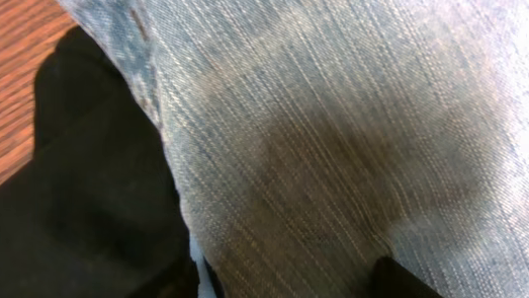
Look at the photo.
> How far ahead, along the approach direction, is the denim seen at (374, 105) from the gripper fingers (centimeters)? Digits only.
1.5
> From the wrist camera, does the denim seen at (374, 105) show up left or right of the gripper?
right
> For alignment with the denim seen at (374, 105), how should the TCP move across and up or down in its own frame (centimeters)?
right 2.5, up 4.6
